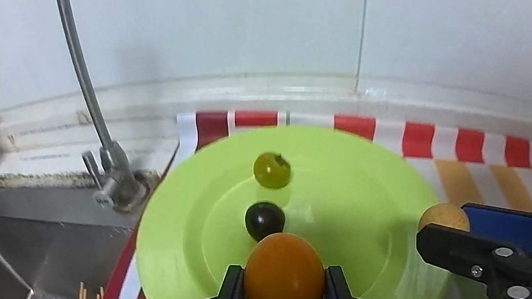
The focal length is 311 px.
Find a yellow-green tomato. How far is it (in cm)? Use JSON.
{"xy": [270, 170], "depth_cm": 23.6}
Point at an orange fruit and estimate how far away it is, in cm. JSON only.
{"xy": [284, 288], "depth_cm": 10.2}
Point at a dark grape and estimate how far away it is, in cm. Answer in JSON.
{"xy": [265, 220], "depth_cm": 20.1}
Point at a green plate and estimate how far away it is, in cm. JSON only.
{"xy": [352, 256], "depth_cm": 20.4}
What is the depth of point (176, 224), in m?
0.21
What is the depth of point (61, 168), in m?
0.29
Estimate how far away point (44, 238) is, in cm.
24.1
